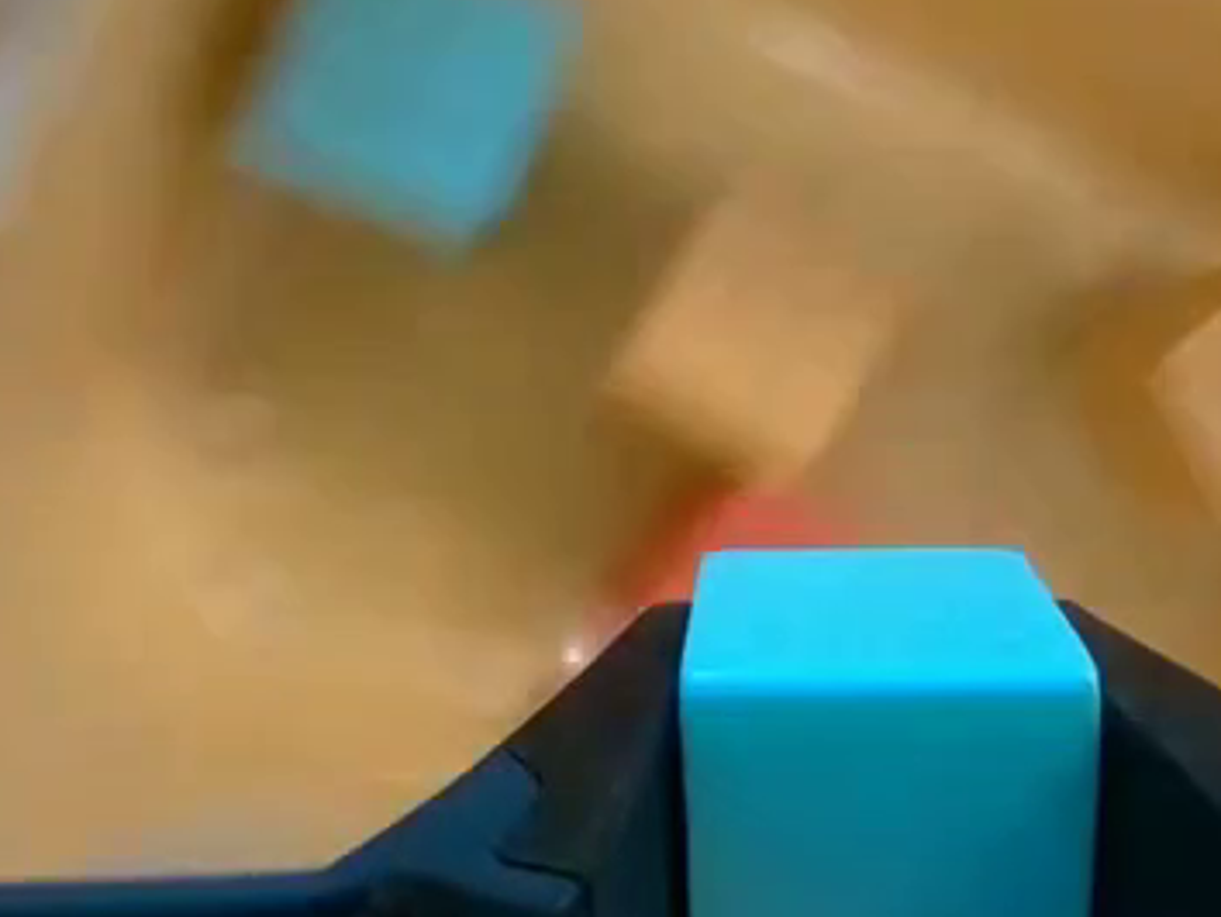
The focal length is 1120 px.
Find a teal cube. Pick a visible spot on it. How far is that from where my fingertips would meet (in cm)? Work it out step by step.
Where the fingertips would meet: pixel (879, 651), depth ≈ 10.9 cm
Teal cube: pixel (884, 767), depth ≈ 8.0 cm
Forward = object depth − fingertip depth = 8.0 − 10.9 = -2.9 cm
Right of the fingertips ≈ -0.2 cm
Down from the fingertips ≈ 0.3 cm
Distance = √(forward² + right² + down²) = √((-2.9)² + (-0.2)² + 0.3²) = 2.9 cm
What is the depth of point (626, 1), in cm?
16.9
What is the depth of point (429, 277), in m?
0.167
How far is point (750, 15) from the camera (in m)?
0.175
